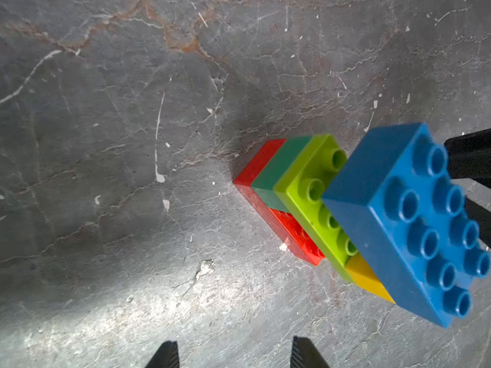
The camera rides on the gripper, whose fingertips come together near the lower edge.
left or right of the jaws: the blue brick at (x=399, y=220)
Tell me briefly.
right
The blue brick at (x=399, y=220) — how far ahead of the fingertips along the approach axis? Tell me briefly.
0.3 inches.
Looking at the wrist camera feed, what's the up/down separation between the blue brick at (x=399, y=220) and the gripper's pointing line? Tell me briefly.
Approximately 1.9 inches up.
